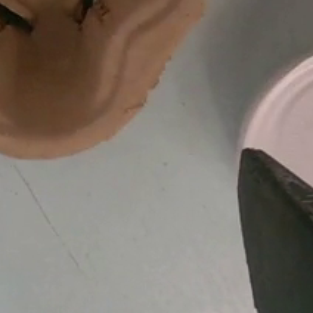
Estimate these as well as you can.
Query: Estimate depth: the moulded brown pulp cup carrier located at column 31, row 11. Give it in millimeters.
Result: about 217 millimeters
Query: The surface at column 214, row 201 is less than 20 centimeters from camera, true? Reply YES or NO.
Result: NO
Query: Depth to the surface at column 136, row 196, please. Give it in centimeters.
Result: about 28.8 centimeters
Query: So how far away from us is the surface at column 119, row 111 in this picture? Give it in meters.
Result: about 0.192 meters
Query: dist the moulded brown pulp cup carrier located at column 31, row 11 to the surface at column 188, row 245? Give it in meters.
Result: about 0.133 meters
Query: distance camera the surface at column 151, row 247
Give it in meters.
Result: about 0.296 meters
